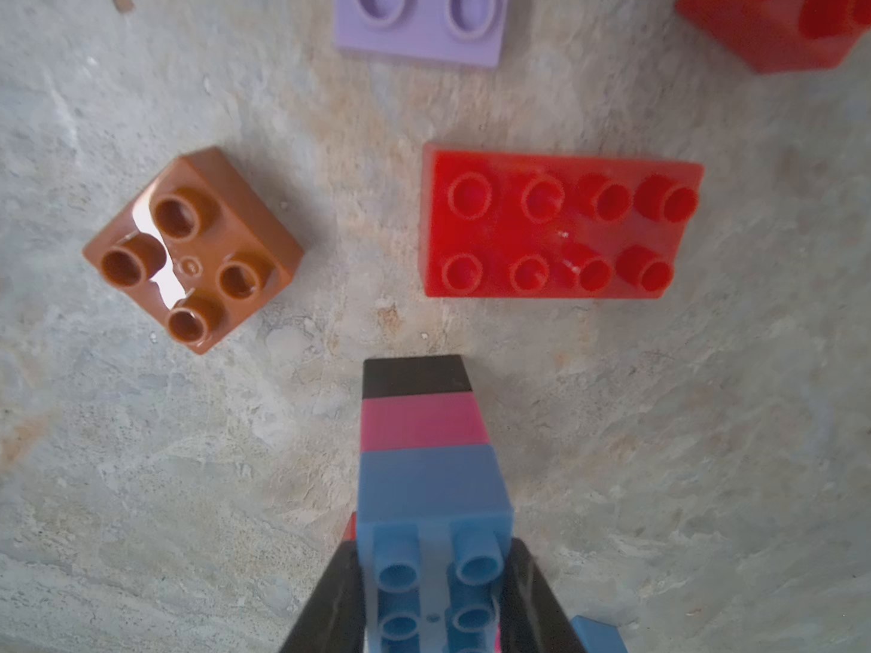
Q: pointing at the pink brick at x=431, y=419: required horizontal and vertical move
A: Right: 0.000 m, up: 0.021 m
Q: Work out how far left or right the blue brick at x=435, y=509 is from the claw.
A: Right: 0.001 m
Q: How far ahead along the tool axis is the pink brick at x=431, y=419 from the TCP?
A: Approx. 0.021 m
Q: Give me the depth of the blue brick at x=435, y=509.
A: Approx. 0.082 m
